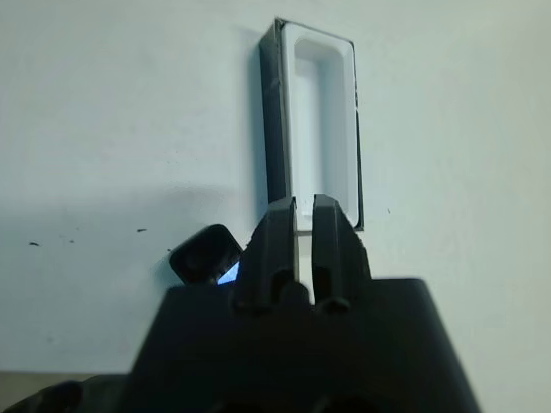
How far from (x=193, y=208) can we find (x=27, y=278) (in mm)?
64

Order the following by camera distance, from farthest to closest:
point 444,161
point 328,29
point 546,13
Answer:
point 546,13 → point 444,161 → point 328,29

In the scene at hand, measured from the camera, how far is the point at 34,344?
11.6cm

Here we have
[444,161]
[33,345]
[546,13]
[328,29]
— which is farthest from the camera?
[546,13]

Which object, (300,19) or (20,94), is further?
(300,19)

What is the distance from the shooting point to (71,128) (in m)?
0.123

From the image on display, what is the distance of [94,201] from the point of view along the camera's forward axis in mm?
125

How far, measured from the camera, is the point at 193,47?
144 mm

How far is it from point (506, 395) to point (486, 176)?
19.9 cm

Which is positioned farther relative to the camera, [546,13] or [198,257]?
[546,13]

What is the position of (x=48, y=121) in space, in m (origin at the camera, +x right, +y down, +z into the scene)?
(-0.085, -0.032, 0.120)

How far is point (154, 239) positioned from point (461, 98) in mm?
251

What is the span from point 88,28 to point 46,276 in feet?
0.323

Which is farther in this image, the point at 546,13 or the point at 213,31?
the point at 546,13

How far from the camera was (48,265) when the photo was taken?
0.389 ft

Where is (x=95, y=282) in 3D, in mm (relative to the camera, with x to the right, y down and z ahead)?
(-71, 31, 125)

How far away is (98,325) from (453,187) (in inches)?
9.54

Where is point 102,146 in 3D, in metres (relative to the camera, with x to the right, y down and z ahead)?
(-0.069, -0.024, 0.127)

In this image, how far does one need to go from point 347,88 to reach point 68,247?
0.143 m

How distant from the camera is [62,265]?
0.120 metres

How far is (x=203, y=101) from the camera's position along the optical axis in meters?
0.145

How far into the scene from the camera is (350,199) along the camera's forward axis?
0.153 meters

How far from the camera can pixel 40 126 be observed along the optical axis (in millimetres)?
119
